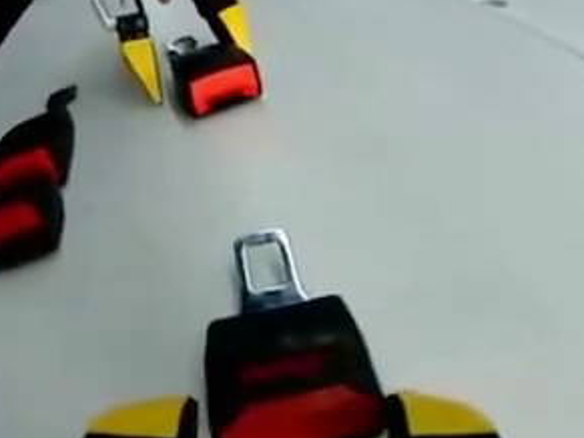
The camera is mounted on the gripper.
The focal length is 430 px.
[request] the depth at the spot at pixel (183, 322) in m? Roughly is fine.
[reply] 0.16
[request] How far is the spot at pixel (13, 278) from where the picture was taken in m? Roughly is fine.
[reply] 0.18
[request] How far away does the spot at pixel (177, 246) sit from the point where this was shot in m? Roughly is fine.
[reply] 0.18
